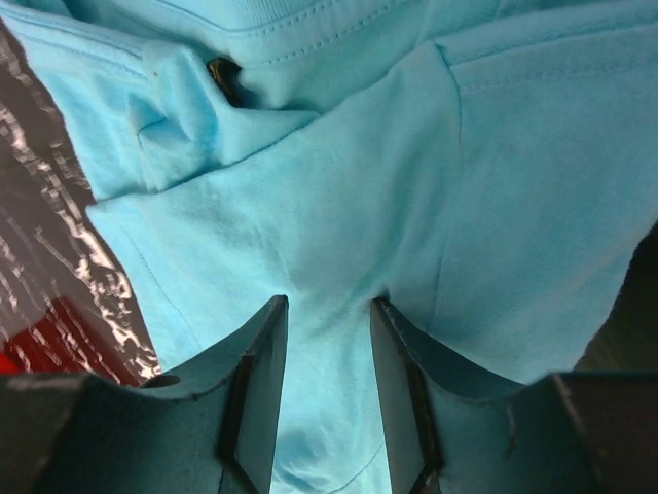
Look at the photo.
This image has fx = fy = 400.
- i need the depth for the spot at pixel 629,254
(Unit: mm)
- 102 mm
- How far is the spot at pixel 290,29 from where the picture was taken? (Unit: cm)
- 11.9 cm
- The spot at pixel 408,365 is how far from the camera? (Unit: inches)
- 3.3 in
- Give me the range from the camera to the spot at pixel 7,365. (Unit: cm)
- 45.3 cm
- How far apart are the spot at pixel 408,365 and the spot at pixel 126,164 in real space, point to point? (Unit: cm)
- 15.1 cm
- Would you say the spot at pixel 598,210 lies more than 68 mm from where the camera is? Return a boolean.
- true
